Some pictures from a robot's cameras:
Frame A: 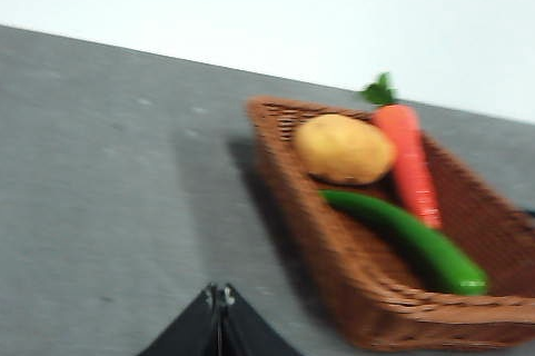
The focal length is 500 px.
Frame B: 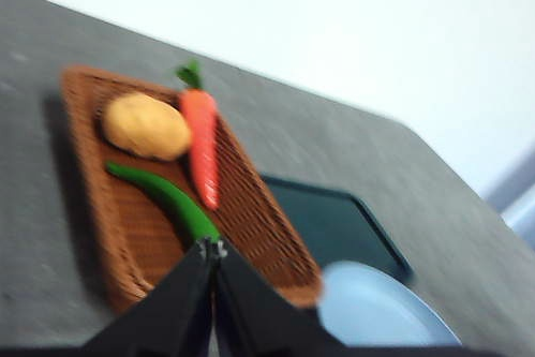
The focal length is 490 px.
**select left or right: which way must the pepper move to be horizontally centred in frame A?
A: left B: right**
A

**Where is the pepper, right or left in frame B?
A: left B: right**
A

